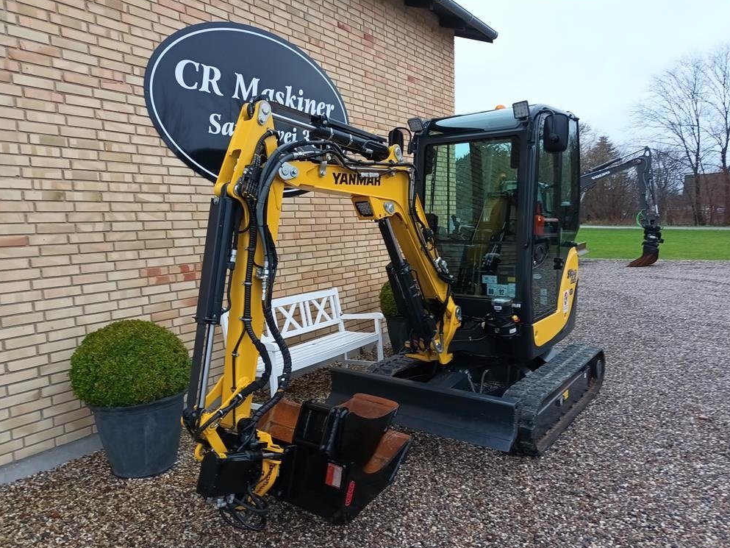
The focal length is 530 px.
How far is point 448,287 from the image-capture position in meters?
3.92

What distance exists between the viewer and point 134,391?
327cm

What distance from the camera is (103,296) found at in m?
3.83

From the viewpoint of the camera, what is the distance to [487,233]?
4.03 metres

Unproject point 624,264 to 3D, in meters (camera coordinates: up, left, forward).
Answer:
(0.29, -7.79, 15.86)

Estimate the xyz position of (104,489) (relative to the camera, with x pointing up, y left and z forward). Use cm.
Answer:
(-136, 165, 332)

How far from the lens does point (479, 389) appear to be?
436cm

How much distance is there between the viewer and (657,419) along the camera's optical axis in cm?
428

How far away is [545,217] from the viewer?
3991 millimetres

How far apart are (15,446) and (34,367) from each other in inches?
20.1

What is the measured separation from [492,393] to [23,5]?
428 cm

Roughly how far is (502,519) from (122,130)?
369 cm

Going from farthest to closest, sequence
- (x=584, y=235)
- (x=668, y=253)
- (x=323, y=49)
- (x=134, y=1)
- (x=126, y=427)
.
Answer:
(x=584, y=235) > (x=668, y=253) > (x=323, y=49) > (x=134, y=1) > (x=126, y=427)

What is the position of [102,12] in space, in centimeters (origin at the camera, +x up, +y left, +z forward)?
(188, 189, 378)

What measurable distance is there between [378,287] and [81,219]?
3.78 m

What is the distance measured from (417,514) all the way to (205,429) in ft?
4.46

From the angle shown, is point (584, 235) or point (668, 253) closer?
point (668, 253)

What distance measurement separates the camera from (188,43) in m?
4.31

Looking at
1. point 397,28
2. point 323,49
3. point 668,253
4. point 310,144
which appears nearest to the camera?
point 310,144

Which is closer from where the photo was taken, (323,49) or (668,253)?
(323,49)

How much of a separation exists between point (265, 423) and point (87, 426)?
4.76 feet

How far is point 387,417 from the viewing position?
2869 millimetres

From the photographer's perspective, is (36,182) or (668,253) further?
(668,253)
